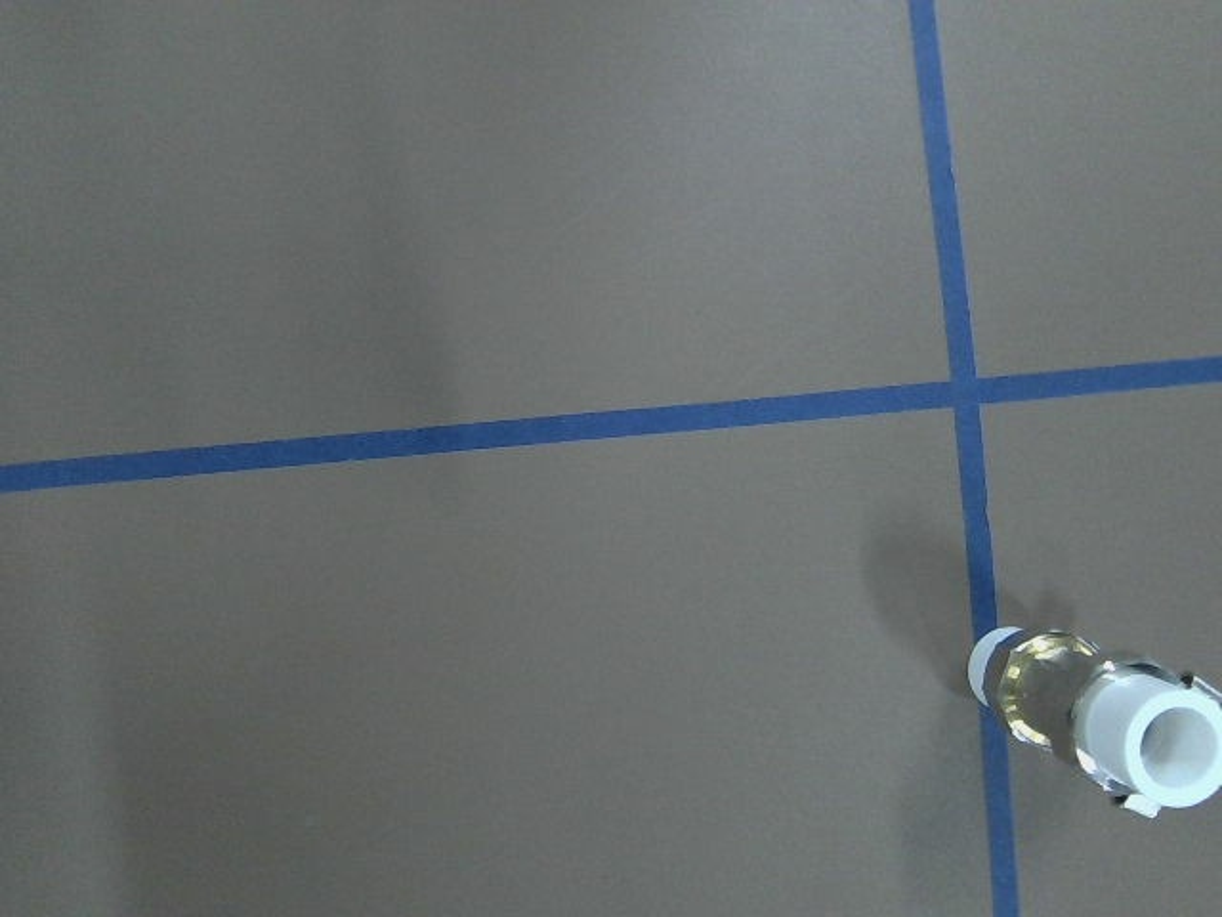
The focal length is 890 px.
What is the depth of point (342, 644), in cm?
33.1
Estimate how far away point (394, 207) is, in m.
0.33
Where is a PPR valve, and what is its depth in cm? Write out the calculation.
Pixel: (1121, 717)
Edges: (1080, 768), (1118, 654)
Span in pixels = sqrt((1118 - 1080)^2 + (768 - 654)^2) = 120 px
True span: about 3.6 cm
Distance from the camera = focal length * true span / span in pixels = 890 * 3.6 / 120 = 26.7 cm
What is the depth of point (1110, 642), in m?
0.34
